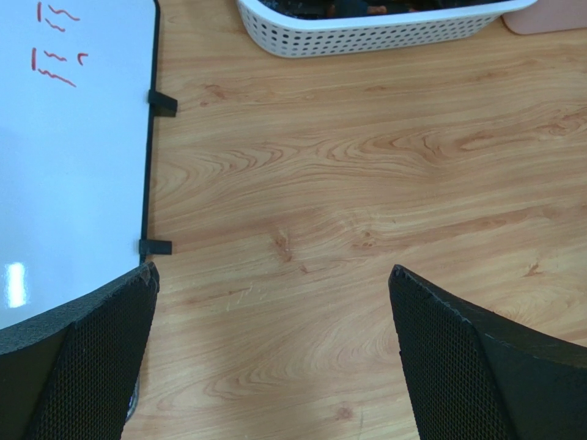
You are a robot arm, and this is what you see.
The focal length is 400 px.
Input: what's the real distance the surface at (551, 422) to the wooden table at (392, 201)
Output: About 38.4 cm
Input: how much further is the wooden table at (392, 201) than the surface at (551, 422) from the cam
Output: About 37.4 cm
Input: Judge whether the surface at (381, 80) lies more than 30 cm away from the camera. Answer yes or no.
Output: Yes
